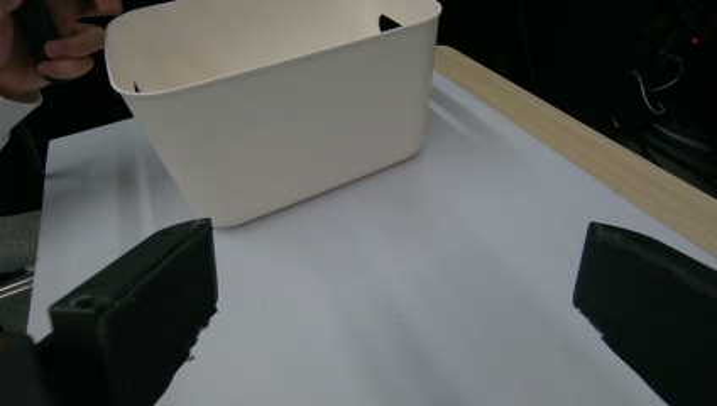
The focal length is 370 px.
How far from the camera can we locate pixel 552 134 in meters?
0.425

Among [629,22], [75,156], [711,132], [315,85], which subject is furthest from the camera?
[711,132]

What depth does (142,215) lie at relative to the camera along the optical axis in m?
0.364

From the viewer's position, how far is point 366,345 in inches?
10.30

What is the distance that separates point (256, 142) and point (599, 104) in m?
1.401

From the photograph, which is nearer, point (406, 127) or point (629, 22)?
point (406, 127)

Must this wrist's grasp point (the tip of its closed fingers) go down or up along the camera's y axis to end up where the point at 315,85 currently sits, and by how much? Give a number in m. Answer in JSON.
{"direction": "up", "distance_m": 0.094}

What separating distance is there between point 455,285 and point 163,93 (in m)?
0.247

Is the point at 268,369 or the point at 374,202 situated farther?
the point at 374,202

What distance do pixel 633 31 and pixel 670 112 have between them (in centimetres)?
36.0

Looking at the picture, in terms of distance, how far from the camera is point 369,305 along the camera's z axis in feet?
0.929

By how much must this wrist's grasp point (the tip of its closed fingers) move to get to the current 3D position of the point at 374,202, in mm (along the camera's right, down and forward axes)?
(7, -7, 244)

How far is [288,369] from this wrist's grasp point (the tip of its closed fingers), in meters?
0.187

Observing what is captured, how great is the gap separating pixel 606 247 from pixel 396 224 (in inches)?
10.52

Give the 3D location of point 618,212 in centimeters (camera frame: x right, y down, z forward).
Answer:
(23.4, 0.9, 32.8)

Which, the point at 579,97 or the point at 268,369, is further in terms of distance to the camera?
the point at 579,97

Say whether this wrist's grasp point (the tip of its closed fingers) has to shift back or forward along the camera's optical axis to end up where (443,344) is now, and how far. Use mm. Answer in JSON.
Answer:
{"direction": "forward", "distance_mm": 146}

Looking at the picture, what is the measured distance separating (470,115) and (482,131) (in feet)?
0.106

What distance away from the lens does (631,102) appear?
128.4cm

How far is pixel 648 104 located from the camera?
1240 millimetres

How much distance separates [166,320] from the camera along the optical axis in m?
0.070

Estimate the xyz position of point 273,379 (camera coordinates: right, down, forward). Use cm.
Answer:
(-5.8, 12.1, 24.9)

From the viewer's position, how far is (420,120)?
35.8 cm

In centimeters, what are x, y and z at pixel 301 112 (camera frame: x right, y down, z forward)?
(-4.3, -7.0, 28.5)

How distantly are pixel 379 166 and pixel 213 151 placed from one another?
16.2 cm

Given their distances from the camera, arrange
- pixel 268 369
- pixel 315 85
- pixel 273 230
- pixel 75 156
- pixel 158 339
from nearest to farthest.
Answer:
pixel 158 339
pixel 268 369
pixel 315 85
pixel 273 230
pixel 75 156

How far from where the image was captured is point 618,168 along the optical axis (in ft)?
1.252
